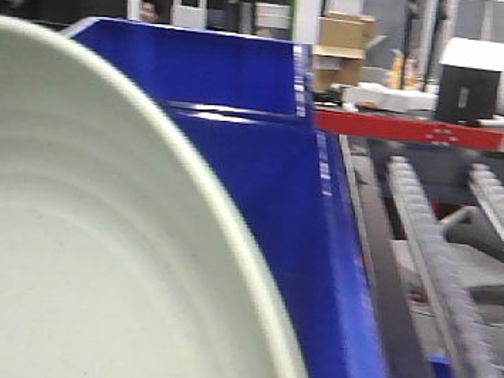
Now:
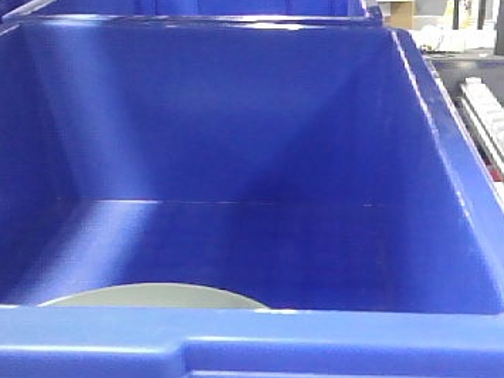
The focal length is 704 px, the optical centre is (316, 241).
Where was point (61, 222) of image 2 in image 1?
hidden
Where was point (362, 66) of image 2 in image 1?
[294, 160]
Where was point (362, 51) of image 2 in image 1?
[295, 148]
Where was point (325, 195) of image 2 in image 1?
hidden
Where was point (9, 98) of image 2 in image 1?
out of view
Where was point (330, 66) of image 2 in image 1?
[266, 157]
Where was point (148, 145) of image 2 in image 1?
hidden
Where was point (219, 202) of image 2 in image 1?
hidden
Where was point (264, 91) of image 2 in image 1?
hidden
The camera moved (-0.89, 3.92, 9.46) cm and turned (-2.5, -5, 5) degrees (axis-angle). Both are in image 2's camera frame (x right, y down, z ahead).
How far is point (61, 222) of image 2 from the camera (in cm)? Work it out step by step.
Match in image 1: hidden, so can't triangulate
Depth by eye ≈ 62.7 cm
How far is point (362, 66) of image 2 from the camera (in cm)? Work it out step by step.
Match in image 1: (294, 160)
Lens distortion: small
With the camera's turn undone = (294, 160) rotated by (2.5, 5, -5) degrees = (347, 128)
Parallax in y = 128 - 66 = 62 px
Pixels from centre = 128 - 241 = -113 px
Depth = (focal length · move down - pixels from centre · move ahead) / parallax = (704 · 3.92 - (-113) · 9.46) / 62 = (2759.68 - (-1068.98)) / 62 = 3828.66 / 62 = 61.8 cm
